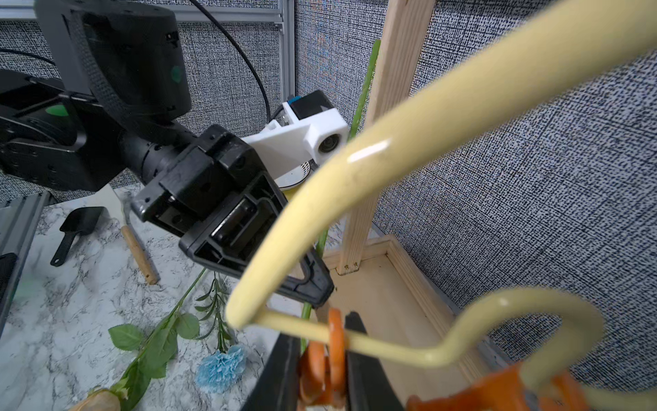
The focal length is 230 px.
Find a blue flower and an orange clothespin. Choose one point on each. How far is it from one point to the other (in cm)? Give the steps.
Blue flower: at (222, 367), depth ≈ 33.0 cm
Orange clothespin: at (322, 381), depth ≈ 7.5 cm
Difference across the image ≈ 22.0 cm
Depth difference = 33.0 - 7.5 = 25.5 cm
Total distance = sqrt(difference across the image^2 + depth difference^2) = sqrt(22.0^2 + 25.5^2) = 33.7 cm
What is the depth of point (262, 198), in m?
0.145
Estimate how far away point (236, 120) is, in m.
0.798
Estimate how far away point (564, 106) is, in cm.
28.0
